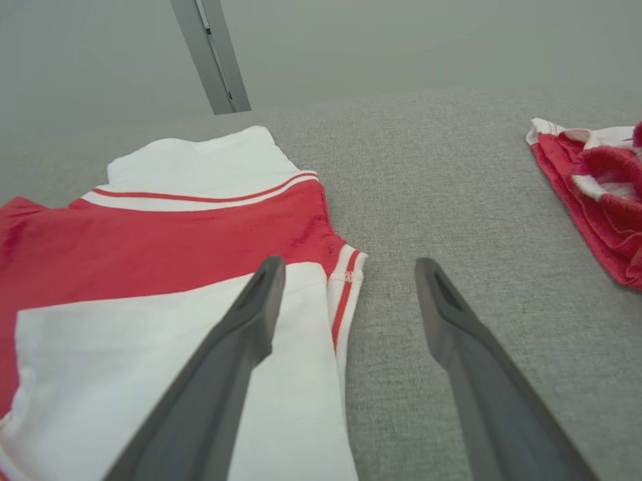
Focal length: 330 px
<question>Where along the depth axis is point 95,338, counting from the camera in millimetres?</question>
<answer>149 millimeters</answer>
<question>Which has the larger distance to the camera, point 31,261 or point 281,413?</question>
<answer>Point 31,261</answer>
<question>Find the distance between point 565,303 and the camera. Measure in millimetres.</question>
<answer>143 millimeters</answer>
